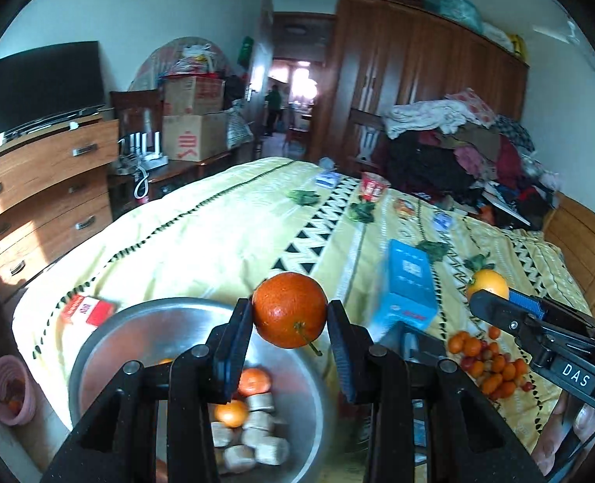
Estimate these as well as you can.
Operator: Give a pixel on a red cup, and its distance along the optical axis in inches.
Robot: [373, 186], 39.0 in
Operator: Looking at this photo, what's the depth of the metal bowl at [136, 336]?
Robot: 9.3 in
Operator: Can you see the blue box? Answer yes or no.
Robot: yes
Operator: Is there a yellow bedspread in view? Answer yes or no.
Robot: yes
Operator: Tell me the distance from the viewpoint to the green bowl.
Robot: no green bowl in view
